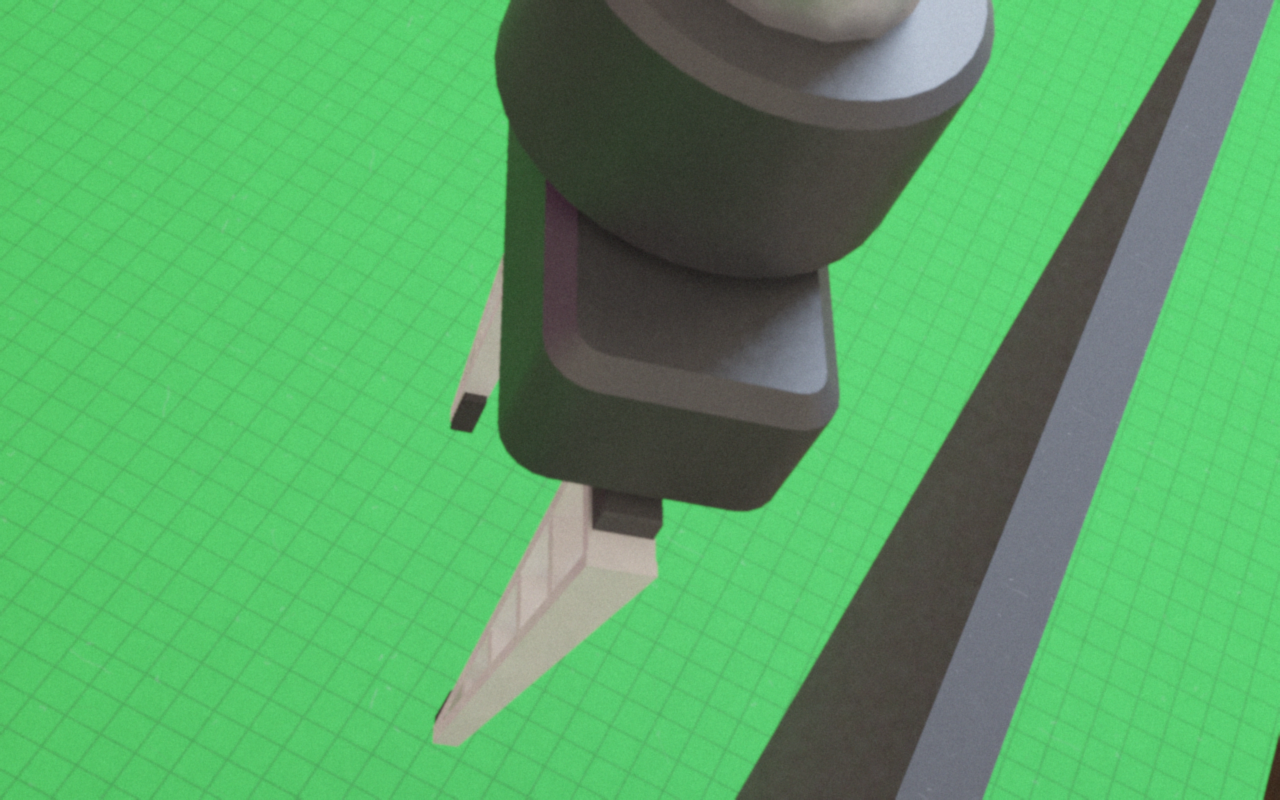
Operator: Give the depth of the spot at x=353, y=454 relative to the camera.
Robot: 1.51 m.
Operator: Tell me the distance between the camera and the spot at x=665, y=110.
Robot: 0.28 m.
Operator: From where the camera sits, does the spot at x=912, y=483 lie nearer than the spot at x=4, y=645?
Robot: No.
